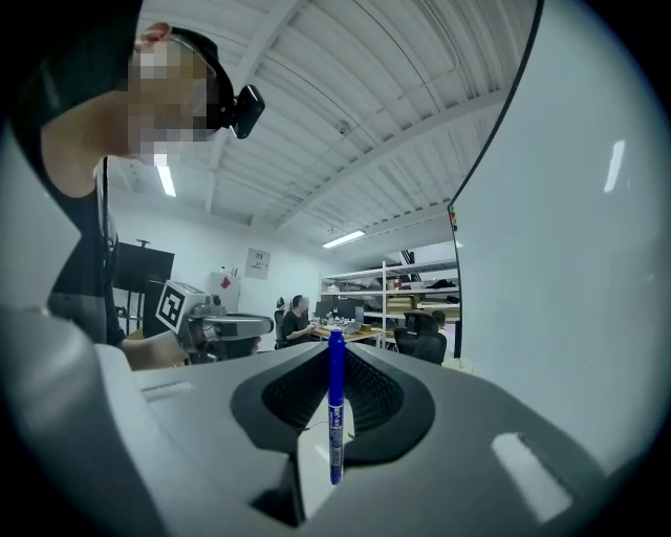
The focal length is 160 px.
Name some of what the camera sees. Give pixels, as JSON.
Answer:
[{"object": "blue marker", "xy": [337, 420]}]

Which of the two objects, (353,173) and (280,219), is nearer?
(353,173)

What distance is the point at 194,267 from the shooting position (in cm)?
220.5

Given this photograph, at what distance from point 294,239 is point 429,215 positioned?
109.51 inches

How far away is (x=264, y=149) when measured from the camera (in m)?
1.506

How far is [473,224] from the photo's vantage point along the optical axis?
1.597 feet

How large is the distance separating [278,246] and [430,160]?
3006mm

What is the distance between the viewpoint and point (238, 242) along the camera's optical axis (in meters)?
2.763

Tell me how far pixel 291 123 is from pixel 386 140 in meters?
0.972

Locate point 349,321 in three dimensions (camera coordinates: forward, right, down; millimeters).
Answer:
(2591, 181, 930)

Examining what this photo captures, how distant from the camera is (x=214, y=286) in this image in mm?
2006

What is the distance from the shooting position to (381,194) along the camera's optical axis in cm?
227.1

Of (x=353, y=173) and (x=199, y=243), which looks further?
(x=199, y=243)

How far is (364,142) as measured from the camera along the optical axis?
1425mm

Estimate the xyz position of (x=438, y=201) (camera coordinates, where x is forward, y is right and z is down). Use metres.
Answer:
(2.235, 1.621, -1.047)

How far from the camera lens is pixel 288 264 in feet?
10.921

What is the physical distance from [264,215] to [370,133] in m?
2.526

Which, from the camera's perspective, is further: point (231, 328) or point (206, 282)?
point (206, 282)
